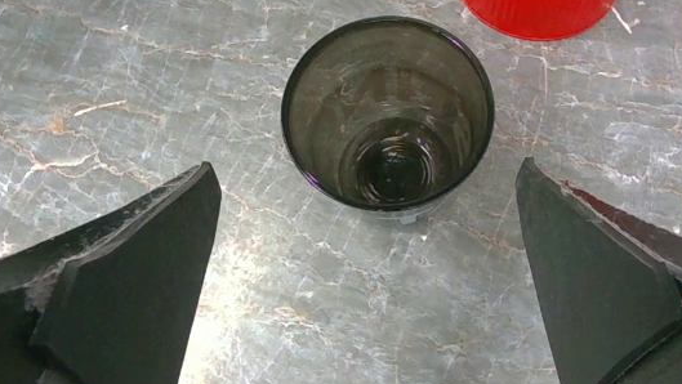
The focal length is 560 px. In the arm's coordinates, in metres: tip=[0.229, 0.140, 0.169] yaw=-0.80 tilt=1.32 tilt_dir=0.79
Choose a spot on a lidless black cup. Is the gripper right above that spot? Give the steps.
Lidless black cup: at (388, 90)
Where the gripper would land: (394, 272)
Error right in the image: about 0.001 m
Error up in the image: about 0.087 m
Image right, in the arm's axes = (cos(yaw), sin(yaw)) = (cos(-0.80), sin(-0.80)) = (0.697, -0.717)
Image up, in the arm's axes = (-sin(yaw), cos(yaw)) = (0.717, 0.697)
Move = error right * image right + error up * image up = 0.001 * (0.697, -0.717) + 0.087 * (0.717, 0.697) = (0.063, 0.060) m
Goal = tip + move = (0.229, 0.140) + (0.063, 0.060) = (0.292, 0.200) m
Length of the move = sqrt(0.063^2 + 0.060^2) = 0.087 m
Lined up (within 0.02 m)? 0.087 >= 0.02, so no
